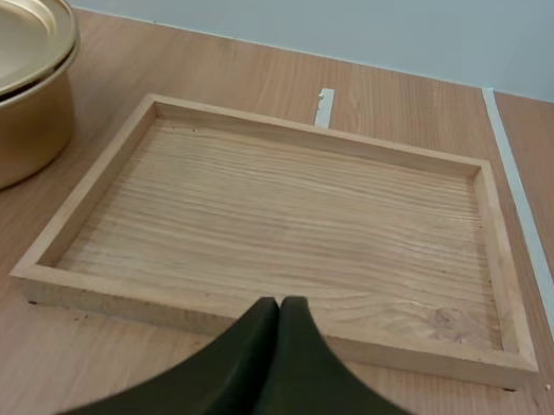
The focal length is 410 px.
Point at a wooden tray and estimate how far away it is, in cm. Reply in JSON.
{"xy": [283, 206], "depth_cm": 26.9}
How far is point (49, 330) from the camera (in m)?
0.202
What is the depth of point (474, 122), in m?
0.387
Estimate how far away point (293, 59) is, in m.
0.410
